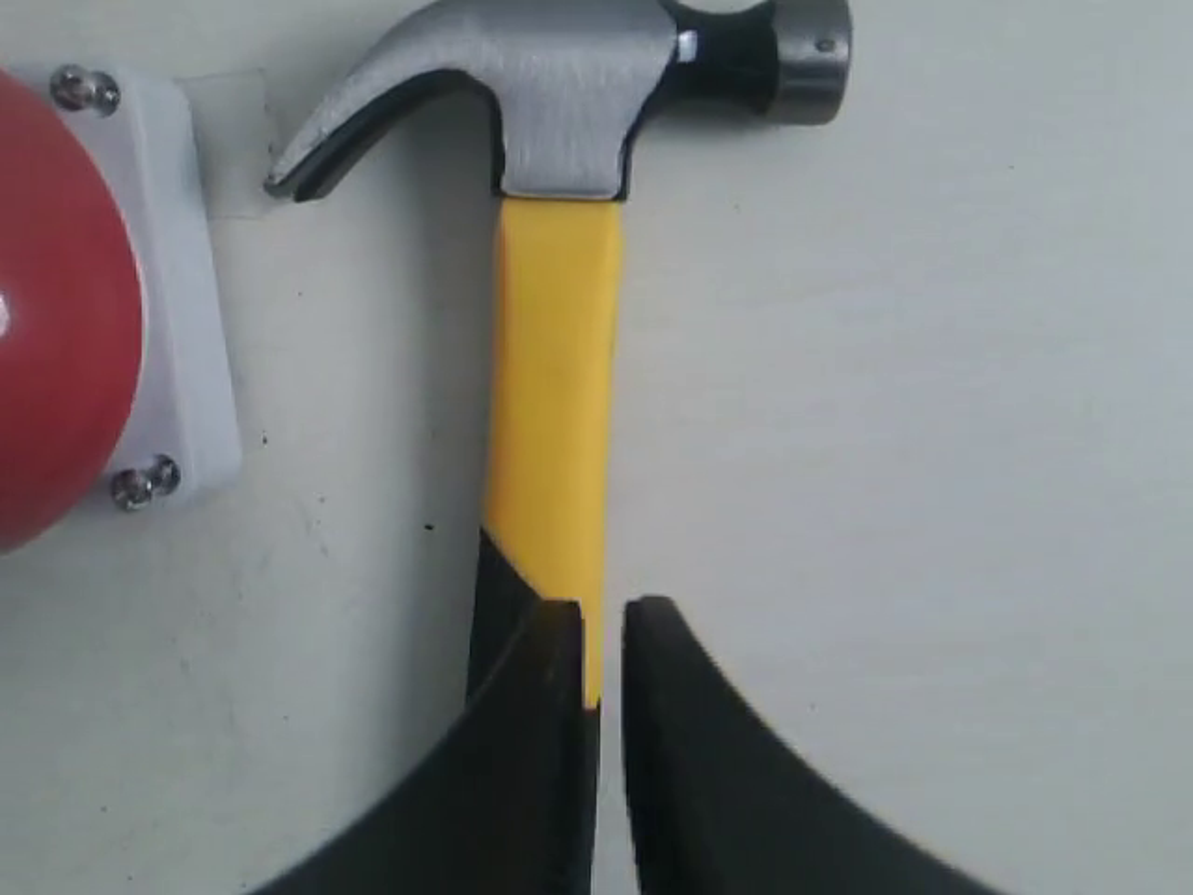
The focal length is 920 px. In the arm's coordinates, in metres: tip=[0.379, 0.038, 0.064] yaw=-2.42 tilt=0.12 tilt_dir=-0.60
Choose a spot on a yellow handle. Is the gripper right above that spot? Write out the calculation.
Yellow handle: pixel (554, 373)
Spot straight below the gripper: (607, 501)
Gap right in the image ≈ -0.011 m
Gap up in the image ≈ 0.026 m
Image right, in the arm's axes = (cos(yaw), sin(yaw)) = (cos(-2.42), sin(-2.42)) = (-0.751, -0.661)
Image up, in the arm's axes = (-sin(yaw), cos(yaw)) = (0.661, -0.751)
Move = gap right · image right + gap up · image up = -0.011 · (-0.751, -0.661) + 0.026 · (0.661, -0.751) = (0.025, -0.012) m
Goal = tip + move = (0.379, 0.038) + (0.025, -0.012) = (0.404, 0.026) m
Length of the move = √(0.025² + (-0.012)²) = 0.028 m
Lined up (within 0.02 m)? 0.028 ≥ 0.02, so no
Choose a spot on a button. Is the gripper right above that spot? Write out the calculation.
Button: pixel (56, 336)
Spot straight below the gripper: (607, 501)
Gap right in the image ≈ -0.089 m
Gap up in the image ≈ 0.035 m
Image right, in the arm's axes = (cos(yaw), sin(yaw)) = (cos(-2.42), sin(-2.42)) = (-0.751, -0.661)
Image up, in the arm's axes = (-sin(yaw), cos(yaw)) = (0.661, -0.751)
Move = gap right · image right + gap up · image up = -0.089 · (-0.751, -0.661) + 0.035 · (0.661, -0.751) = (0.090, 0.033) m
Goal = tip + move = (0.379, 0.038) + (0.090, 0.033) = (0.469, 0.071) m
Length of the move = √(0.090² + 0.033²) = 0.096 m
Lined up (within 0.02 m)? 0.096 ≥ 0.02, so no
